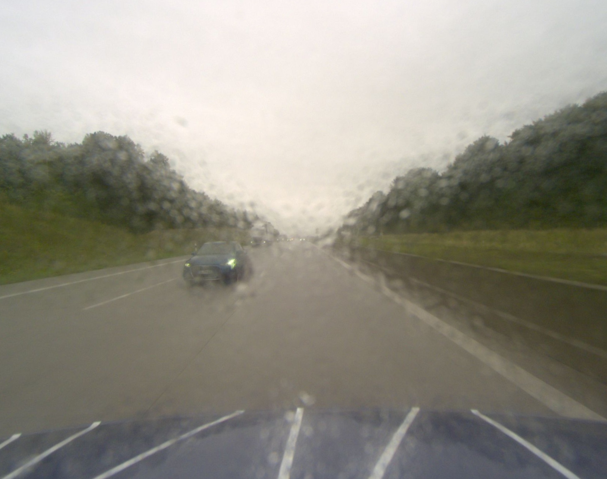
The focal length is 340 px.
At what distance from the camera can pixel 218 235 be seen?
77.5 metres

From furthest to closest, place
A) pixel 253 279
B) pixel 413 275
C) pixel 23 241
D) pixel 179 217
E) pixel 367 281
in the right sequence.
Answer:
pixel 179 217
pixel 23 241
pixel 253 279
pixel 367 281
pixel 413 275

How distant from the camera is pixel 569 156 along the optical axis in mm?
51678

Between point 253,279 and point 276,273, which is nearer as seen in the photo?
point 253,279

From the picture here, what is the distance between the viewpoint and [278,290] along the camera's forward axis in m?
10.4

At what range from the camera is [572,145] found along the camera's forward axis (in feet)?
170

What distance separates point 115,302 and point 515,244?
1744 inches

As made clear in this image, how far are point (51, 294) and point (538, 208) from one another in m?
66.3

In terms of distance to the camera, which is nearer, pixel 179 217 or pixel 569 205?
pixel 569 205

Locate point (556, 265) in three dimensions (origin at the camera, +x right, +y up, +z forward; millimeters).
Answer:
(5169, -544, 7007)

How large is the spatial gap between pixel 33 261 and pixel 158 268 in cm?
798

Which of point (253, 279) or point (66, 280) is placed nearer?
point (253, 279)

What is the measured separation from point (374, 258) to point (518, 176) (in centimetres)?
7537

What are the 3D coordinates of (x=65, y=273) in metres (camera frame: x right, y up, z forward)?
(-12.09, -1.74, 17.10)

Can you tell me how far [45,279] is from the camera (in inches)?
604

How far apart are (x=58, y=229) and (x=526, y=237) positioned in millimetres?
49417

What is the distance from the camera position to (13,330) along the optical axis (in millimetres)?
6656

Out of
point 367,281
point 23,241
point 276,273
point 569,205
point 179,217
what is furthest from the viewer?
point 179,217

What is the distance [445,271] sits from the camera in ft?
23.4

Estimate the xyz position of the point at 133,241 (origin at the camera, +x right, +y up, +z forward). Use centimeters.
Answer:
(-1839, -23, 3644)

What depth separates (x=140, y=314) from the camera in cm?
767

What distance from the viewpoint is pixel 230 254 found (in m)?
13.2

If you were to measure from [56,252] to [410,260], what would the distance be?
81.1 feet
